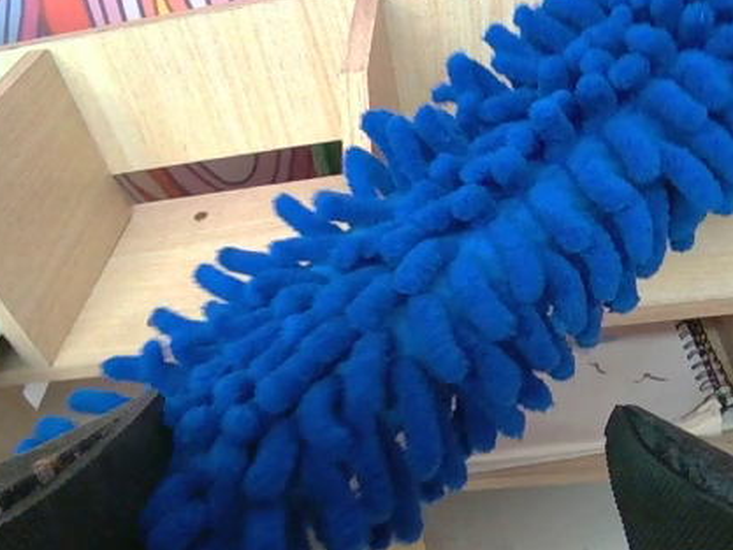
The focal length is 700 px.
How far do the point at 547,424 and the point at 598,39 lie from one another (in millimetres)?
273

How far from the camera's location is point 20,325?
1.134 feet

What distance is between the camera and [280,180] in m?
0.813

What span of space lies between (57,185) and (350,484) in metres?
0.317

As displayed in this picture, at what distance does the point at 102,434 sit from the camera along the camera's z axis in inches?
4.67

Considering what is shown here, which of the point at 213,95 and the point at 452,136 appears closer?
the point at 452,136

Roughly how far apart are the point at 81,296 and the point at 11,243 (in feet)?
0.178

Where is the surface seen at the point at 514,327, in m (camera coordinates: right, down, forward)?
(0.031, 0.011, 0.143)

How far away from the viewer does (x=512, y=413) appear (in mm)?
150

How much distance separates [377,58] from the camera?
31.3 cm

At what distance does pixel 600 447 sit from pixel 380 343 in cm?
28.3

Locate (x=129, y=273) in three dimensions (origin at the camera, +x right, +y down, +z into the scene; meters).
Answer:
(-0.138, -0.001, 0.411)

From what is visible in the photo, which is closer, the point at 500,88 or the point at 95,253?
the point at 500,88

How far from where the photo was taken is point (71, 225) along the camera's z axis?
0.396 meters

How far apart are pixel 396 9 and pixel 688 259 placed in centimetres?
19.1

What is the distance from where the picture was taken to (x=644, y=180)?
0.155m

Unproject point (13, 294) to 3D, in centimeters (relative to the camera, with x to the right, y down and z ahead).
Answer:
(-17.2, 1.0, 34.4)

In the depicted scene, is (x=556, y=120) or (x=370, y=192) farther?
(x=370, y=192)

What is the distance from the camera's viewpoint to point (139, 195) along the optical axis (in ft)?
1.633

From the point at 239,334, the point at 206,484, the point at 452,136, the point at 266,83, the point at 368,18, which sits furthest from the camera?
the point at 266,83

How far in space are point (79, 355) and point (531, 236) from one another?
285 mm

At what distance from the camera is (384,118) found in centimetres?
18.3

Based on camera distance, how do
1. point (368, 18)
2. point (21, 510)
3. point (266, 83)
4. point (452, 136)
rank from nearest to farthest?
1. point (21, 510)
2. point (452, 136)
3. point (368, 18)
4. point (266, 83)
